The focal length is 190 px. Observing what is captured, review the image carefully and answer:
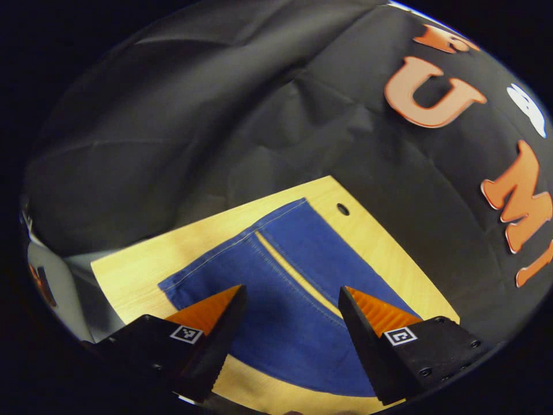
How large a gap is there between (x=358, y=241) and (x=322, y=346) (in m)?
0.387

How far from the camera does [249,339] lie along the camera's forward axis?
222mm

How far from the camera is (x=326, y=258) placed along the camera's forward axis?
1.371 ft

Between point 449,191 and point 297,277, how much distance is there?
0.580m

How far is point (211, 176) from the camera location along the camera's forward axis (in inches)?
34.83

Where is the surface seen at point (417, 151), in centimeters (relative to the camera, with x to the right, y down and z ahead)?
(45.1, -21.5, 44.4)

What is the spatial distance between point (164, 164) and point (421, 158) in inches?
37.65

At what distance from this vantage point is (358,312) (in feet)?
0.297

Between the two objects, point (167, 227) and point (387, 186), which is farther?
point (167, 227)

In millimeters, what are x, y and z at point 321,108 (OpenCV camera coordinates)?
(164, -437, 604)

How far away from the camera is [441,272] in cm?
51.8

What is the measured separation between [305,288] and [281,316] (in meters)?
0.087

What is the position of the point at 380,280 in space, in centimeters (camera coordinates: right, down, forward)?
(30.1, 24.5, 44.0)

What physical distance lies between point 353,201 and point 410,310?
0.537 meters

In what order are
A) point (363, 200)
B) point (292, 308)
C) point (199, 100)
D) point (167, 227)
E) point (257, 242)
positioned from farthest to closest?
point (167, 227) > point (363, 200) > point (199, 100) > point (257, 242) > point (292, 308)

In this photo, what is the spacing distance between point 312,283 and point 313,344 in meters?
0.150

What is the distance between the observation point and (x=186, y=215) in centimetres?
102.7

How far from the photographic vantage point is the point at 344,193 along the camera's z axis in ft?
2.331

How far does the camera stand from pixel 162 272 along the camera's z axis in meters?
0.246

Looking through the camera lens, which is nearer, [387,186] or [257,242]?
[257,242]

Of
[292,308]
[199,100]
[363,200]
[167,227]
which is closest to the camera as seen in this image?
[292,308]

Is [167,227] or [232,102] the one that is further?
[167,227]

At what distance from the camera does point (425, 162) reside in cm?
44.0
